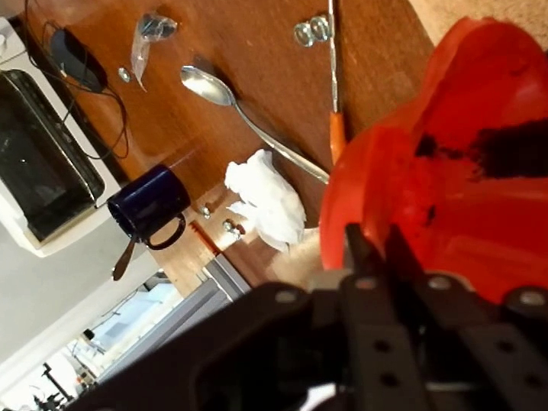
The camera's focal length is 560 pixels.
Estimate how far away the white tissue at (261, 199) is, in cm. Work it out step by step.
True span ≈ 10.8 cm
Edges: (239, 164), (290, 243)
Span in pixels = √((290 − 239)² + (243 − 164)²) = 94 px
Depth = focal length × true span ÷ span in pixels = 560 × 10.8 ÷ 94 = 64.3 cm
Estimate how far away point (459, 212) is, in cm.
20.8
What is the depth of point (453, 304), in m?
0.12
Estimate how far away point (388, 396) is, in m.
0.08
